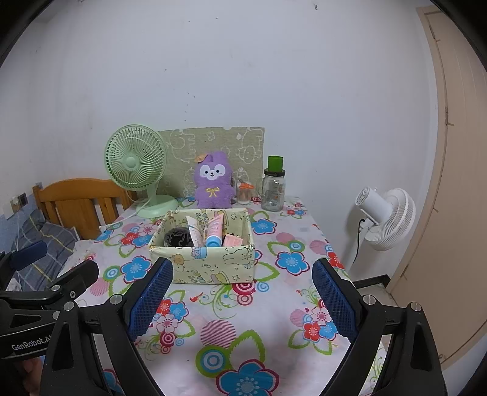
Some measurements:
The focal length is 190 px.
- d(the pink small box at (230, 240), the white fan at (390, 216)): 65.4 centimetres
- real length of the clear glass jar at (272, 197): 13.7 centimetres
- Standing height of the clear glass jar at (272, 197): 13.5 centimetres
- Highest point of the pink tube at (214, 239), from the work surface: 10.5 centimetres
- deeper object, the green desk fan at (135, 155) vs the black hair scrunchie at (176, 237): The green desk fan
